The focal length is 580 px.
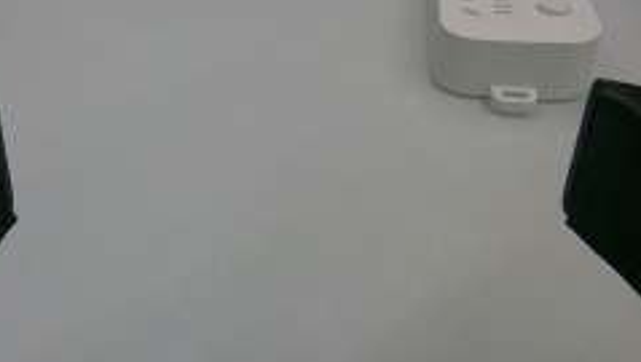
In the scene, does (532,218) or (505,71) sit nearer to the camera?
(532,218)

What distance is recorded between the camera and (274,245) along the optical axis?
0.220 m

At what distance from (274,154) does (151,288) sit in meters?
0.081

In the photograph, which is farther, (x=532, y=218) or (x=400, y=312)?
(x=532, y=218)

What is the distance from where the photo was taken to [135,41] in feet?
1.065

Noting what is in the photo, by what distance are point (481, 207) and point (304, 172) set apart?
7.0 cm

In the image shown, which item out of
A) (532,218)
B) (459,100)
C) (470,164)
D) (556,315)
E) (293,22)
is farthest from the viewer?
(293,22)

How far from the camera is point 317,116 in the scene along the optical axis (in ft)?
0.895

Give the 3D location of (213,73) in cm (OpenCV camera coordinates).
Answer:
(-5.7, -5.6, 29.9)

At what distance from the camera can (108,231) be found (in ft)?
0.736

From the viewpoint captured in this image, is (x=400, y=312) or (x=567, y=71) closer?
(x=400, y=312)

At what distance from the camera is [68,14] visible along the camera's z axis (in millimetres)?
351

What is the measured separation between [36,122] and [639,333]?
0.262 meters

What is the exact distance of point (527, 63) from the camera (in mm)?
265

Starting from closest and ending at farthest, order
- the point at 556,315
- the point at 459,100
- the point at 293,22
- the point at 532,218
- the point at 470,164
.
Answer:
1. the point at 556,315
2. the point at 532,218
3. the point at 470,164
4. the point at 459,100
5. the point at 293,22

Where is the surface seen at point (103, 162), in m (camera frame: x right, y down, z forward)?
(-0.098, -0.008, 0.253)

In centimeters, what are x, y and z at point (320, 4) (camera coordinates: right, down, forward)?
(0.0, -10.8, 35.0)

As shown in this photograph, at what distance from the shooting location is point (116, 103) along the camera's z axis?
0.930 ft

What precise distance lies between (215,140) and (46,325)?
0.350ft

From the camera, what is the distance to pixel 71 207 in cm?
23.4

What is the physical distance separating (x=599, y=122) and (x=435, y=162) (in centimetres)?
16.4

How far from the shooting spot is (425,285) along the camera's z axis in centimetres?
20.8

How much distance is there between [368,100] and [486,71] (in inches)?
2.12
